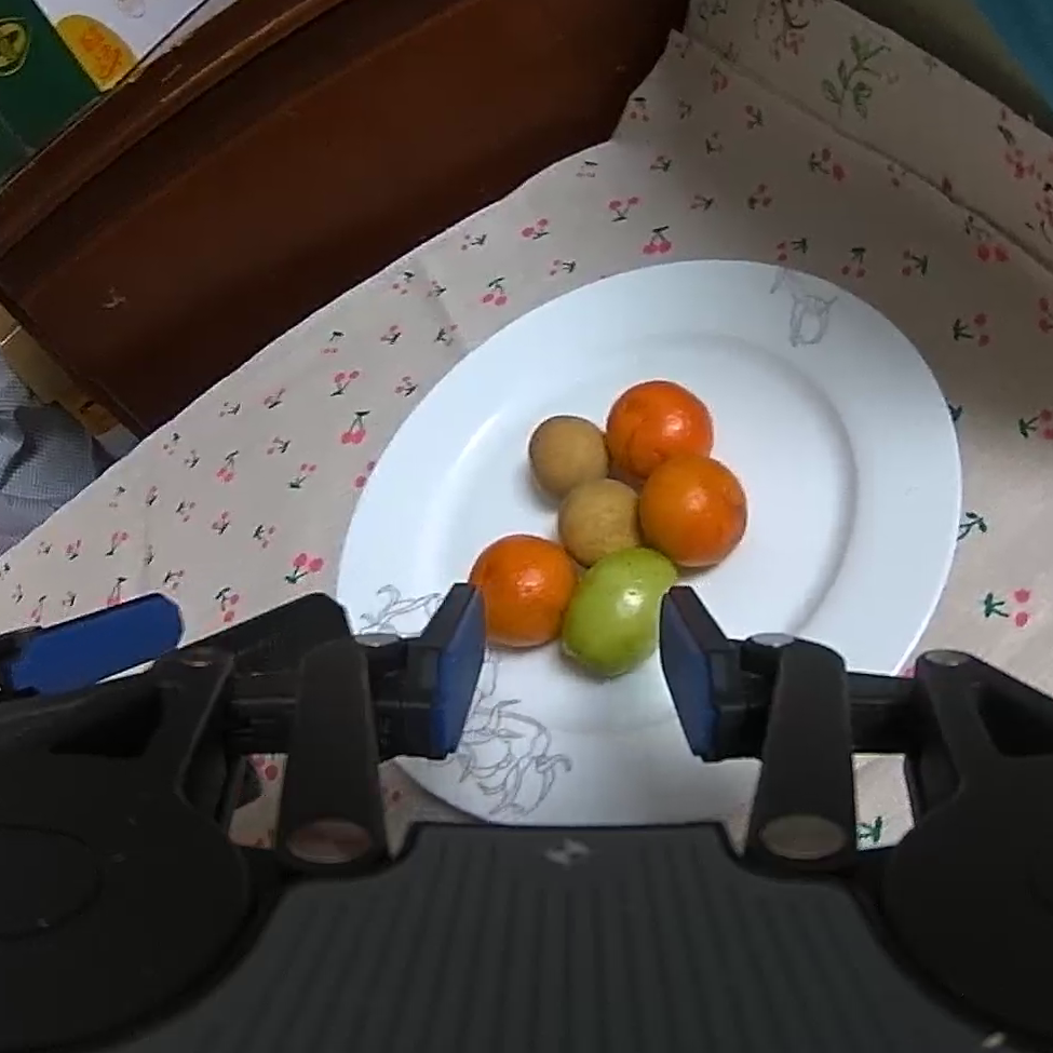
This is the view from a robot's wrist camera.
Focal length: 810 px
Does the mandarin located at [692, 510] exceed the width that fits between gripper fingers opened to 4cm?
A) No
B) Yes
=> A
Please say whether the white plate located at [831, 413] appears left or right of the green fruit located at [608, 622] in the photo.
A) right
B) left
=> A
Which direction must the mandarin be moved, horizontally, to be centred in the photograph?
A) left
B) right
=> A
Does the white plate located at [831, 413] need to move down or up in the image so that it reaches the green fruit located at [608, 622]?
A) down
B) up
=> A
